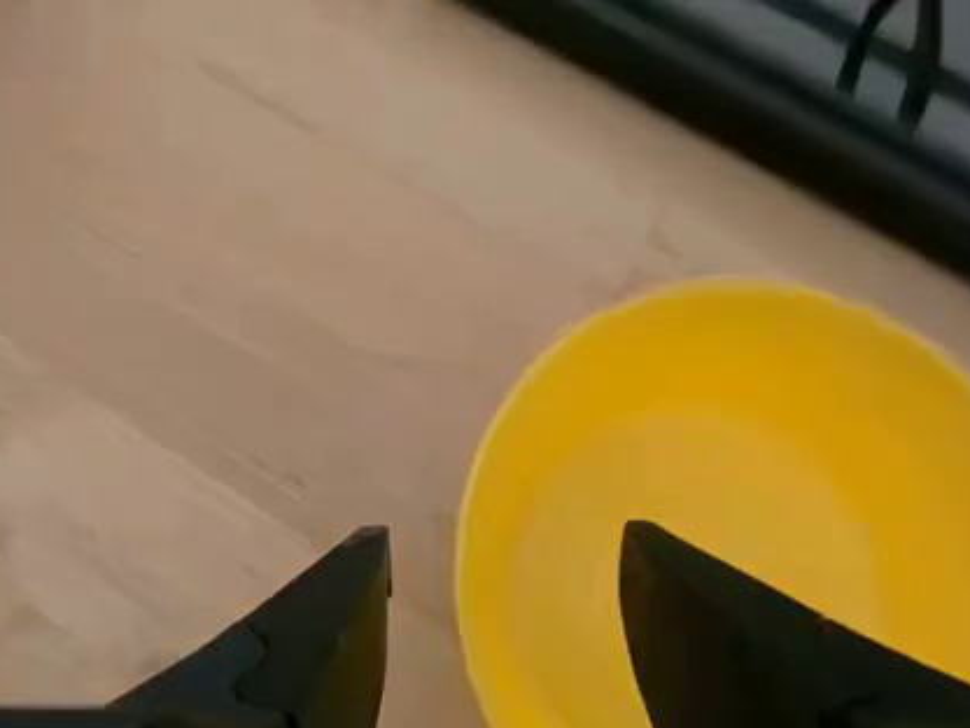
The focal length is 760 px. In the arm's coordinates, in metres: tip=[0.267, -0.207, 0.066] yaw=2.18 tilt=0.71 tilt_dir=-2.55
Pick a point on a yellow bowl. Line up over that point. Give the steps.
Yellow bowl: pixel (772, 537)
Going straight down, the gripper lands at: (464, 607)
Error right in the picture: about 0.079 m
Error up in the picture: about 0.018 m
Picture right, in the arm's axes = (cos(yaw), sin(yaw)) = (cos(2.18), sin(2.18)) = (-0.572, 0.820)
Picture up, in the arm's axes = (-sin(yaw), cos(yaw)) = (-0.820, -0.572)
Move = error right * picture right + error up * picture up = 0.079 * (-0.572, 0.820) + 0.018 * (-0.820, -0.572) = (-0.060, 0.054) m
Target = tip + move = (0.267, -0.207) + (-0.060, 0.054) = (0.207, -0.153) m
Distance to move = sqrt((-0.060)^2 + 0.054^2) = 0.081 m
Lined up to begin with (within 0.02 m)? 0.081 >= 0.02, so no
